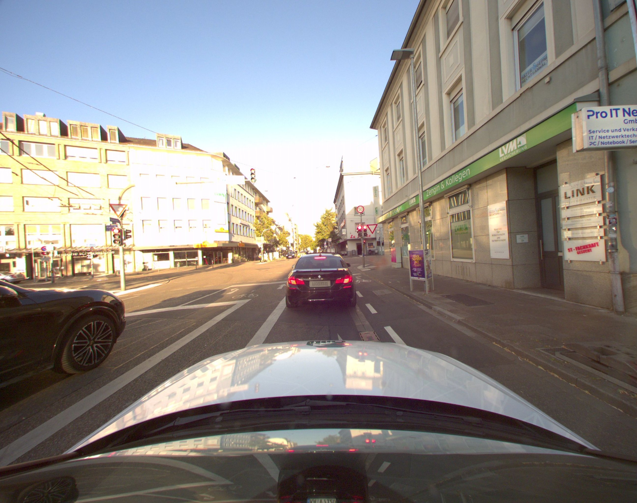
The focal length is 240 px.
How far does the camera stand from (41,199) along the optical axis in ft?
91.2

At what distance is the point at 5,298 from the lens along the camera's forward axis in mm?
2483

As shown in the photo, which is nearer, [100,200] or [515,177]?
[515,177]

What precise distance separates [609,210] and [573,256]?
104 cm

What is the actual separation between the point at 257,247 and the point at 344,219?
1916cm

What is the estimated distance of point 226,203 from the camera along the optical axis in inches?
1461

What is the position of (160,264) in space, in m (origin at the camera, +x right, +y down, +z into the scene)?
(-22.09, 1.92, 32.36)

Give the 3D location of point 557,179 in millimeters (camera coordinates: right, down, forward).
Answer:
(4958, -1464, 5031)

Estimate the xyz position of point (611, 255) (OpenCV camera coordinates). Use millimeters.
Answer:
(4939, 90, 4077)

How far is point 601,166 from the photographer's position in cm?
415

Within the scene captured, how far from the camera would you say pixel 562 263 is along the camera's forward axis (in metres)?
5.03

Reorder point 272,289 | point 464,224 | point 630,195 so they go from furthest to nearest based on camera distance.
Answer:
point 272,289, point 464,224, point 630,195

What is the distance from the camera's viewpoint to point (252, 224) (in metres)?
51.0

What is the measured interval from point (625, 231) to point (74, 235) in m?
43.3

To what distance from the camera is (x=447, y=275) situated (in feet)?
32.0

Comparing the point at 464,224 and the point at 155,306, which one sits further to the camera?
the point at 464,224

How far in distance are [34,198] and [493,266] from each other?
4410cm

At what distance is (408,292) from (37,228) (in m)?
41.2

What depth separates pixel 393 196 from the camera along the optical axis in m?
16.2

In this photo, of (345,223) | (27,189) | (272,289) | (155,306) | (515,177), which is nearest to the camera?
(515,177)

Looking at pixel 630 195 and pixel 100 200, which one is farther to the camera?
pixel 100 200

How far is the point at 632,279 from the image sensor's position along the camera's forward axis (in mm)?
3888

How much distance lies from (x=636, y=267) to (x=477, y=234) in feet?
12.8
